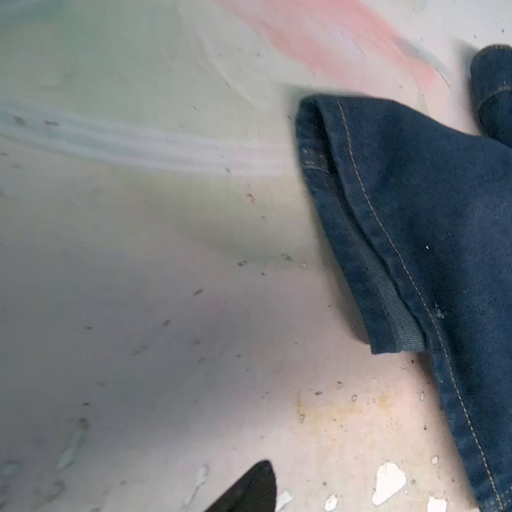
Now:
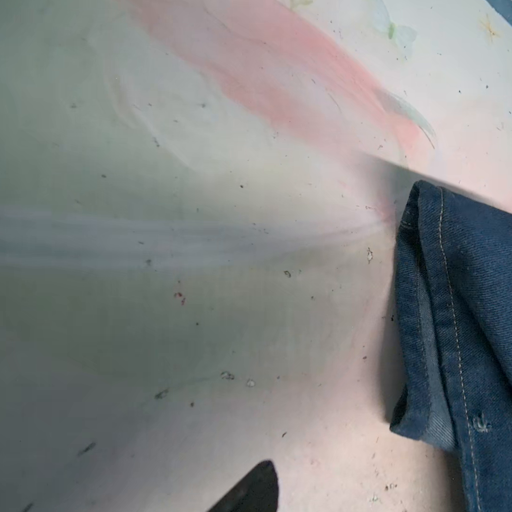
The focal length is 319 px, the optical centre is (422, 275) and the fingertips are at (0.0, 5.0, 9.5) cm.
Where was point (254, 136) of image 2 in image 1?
[297, 78]
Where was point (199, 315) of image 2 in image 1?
[264, 212]
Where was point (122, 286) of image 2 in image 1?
[211, 185]
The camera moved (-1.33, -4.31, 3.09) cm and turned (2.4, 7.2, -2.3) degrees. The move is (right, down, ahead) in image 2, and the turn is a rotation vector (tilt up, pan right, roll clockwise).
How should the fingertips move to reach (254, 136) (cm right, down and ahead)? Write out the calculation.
Match in image 1: (297, 78)
Lens distortion: small, but non-square pixels can throw off triangulation
Depth ~ 15.2 cm
Right of the camera ~ -8.0 cm
Down from the camera ~ -6.3 cm
Offset = (right, down, depth) - fingertips = (-8.0, -6.3, 15.2) - (0.0, 5.0, 9.5) = (-8.0, -11.3, 5.7) cm
Between the fingers? no
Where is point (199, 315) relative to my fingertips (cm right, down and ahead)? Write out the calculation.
Match in image 1: (264, 212)
Lens distortion: small
Without the rotation = (264, 212) rotated by (-2.4, -7.2, 2.3) degrees = (215, 214)
Parallax in y = 214 - 315 = -101 px
Pixels from centre = 214 - 275 = -61 px
Depth = (focal length * move down - pixels from centre * move ahead) / parallax = (319 * (-4.31) - (-61) * 3.09) / (-101) = (-1374.89 - (-188.49)) / (-101) = -1186.4 / (-101) = 11.7 cm
Right of the camera = (x - centre x) * depth / focal length = (199 - 422) * 11.7 / 319 = -8.2 cm
Down from the camera = (y - centre y) * depth / focal length = (315 - 275) * 11.7 / 319 = 1.5 cm
Offset = (right, down, depth) - fingertips = (-8.2, 1.5, 11.7) - (0.0, 5.0, 9.5) = (-8.2, -3.5, 2.2) cm
Between the fingers? no
